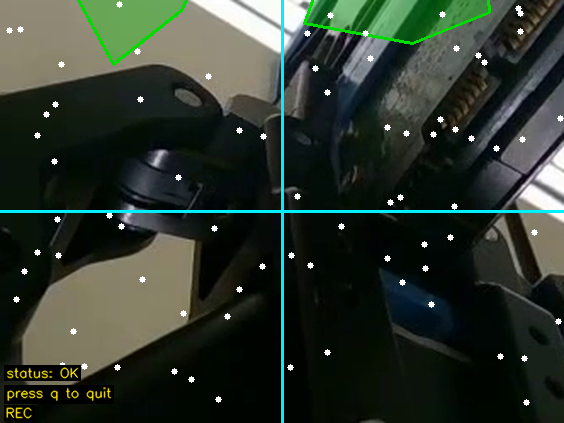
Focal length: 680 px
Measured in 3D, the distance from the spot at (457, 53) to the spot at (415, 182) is 2 cm.
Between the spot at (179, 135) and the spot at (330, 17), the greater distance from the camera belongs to the spot at (330, 17).
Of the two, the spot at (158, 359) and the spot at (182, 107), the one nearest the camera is the spot at (158, 359).
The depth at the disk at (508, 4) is 10 cm.
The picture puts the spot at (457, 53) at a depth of 11 cm.
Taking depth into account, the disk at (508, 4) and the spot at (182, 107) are 5 cm apart.
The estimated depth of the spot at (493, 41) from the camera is 10 cm.
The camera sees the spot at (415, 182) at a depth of 11 cm.
